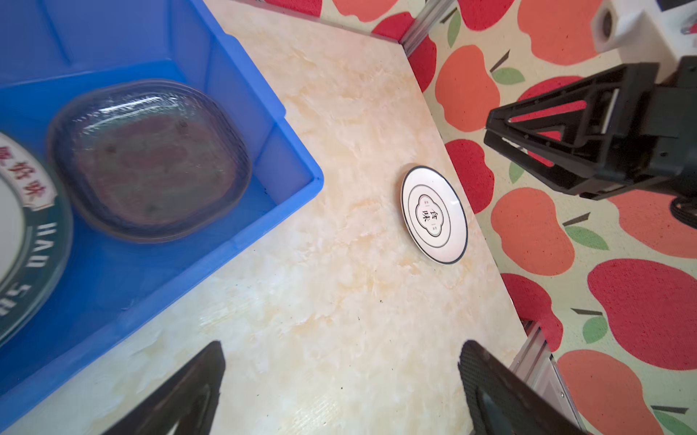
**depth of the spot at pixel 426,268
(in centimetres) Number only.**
42.4

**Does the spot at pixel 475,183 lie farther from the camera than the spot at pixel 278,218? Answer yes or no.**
Yes.

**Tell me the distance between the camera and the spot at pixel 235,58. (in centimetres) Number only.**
23.4

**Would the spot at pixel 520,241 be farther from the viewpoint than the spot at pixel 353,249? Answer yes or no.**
Yes.

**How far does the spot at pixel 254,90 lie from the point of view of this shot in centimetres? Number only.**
23.5

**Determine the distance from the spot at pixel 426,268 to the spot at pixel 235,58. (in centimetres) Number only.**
38.7

